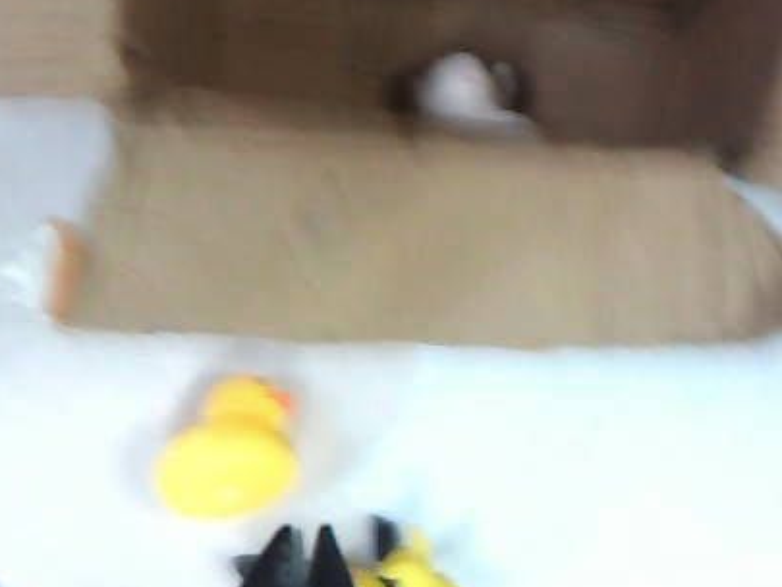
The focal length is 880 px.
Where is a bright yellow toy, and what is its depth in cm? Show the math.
Position in the image: (230, 464)
Opposite edges: (195, 425), (281, 493)
Apparent size = sqrt((281 - 195)**2 + (493 - 425)**2) = 110 px
Real size ~ 4.0 cm
Distance = focal length * real size / apparent size = 880 * 4.0 / 110 = 32.0 cm
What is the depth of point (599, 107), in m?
0.37
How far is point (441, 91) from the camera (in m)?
0.35
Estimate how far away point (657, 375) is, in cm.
36.3
